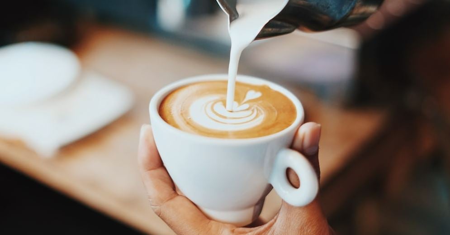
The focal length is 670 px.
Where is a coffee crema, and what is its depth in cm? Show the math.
Position in the image: (222, 121)
Opposite edges: (160, 107), (296, 113)
Size in pixels = √((296 - 160)² + (113 - 107)²) = 136 px
Real size ≈ 8.6 cm
Depth = focal length · real size / size in pixels = 670 · 8.6 / 136 = 42.4 cm
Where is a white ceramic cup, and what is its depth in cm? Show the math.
Position in the image: (232, 162)
Opposite edges: (153, 135), (316, 191)
Size in pixels = √((316 - 153)² + (191 - 135)²) = 172 px
Real size ≈ 10.0 cm
Depth = focal length · real size / size in pixels = 670 · 10.0 / 172 = 39.0 cm
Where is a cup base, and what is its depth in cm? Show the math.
Position in the image: (235, 215)
Opposite edges: (203, 212), (260, 213)
Size in pixels = √((260 - 203)² + (213 - 212)²) = 57 px
Real size ≈ 3.6 cm
Depth = focal length · real size / size in pixels = 670 · 3.6 / 57 = 42.3 cm
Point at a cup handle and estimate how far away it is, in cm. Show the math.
Position in the image: (300, 171)
Opposite edges: (281, 150), (306, 204)
Size in pixels = √((306 - 281)² + (204 - 150)²) = 60 px
Real size ≈ 3.4 cm
Depth = focal length · real size / size in pixels = 670 · 3.4 / 60 = 38.0 cm
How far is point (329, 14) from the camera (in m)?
0.412
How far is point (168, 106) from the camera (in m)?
0.430
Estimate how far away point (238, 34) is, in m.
0.412
